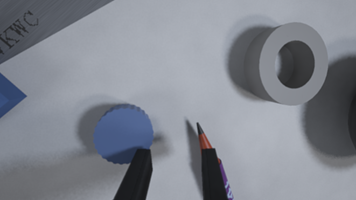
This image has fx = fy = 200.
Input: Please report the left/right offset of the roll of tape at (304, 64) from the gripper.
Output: 9.0 cm to the right.
